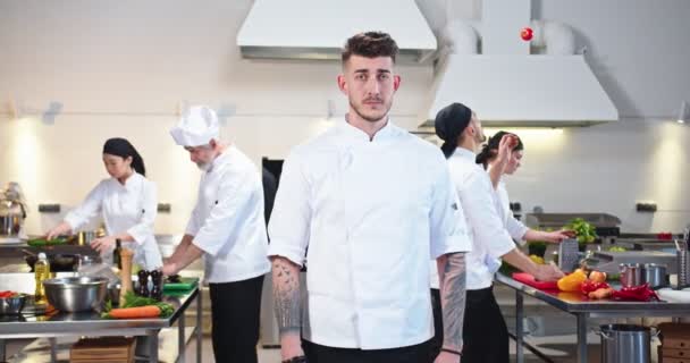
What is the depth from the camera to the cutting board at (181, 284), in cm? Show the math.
Edges: (163, 285), (197, 284)
Real span across the line of sight ≈ 14.3 cm
Span in pixels = √((197 - 163)² + (285 - 284)²) = 34 px
Focal length ≈ 810 px
Depth = focal length × real span / span in pixels = 810 × 14.3 / 34 = 340.7 cm
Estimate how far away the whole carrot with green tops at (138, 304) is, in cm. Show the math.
Edges: (108, 306), (174, 306)
Real span across the line of sight ≈ 23.0 cm
Span in pixels = 174 - 108 = 66 px
Depth = focal length × real span / span in pixels = 810 × 23.0 / 66 = 282.3 cm
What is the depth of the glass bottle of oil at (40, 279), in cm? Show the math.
Edges: (41, 252), (43, 302)
Real span across the line of sight ≈ 20.3 cm
Span in pixels = √((43 - 41)² + (302 - 252)²) = 50 px
Depth = focal length × real span / span in pixels = 810 × 20.3 / 50 = 328.9 cm
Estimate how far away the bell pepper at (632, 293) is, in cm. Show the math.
Edges: (610, 296), (658, 296)
Real span across the line of sight ≈ 18.5 cm
Span in pixels = 658 - 610 = 48 px
Depth = focal length × real span / span in pixels = 810 × 18.5 / 48 = 312.2 cm
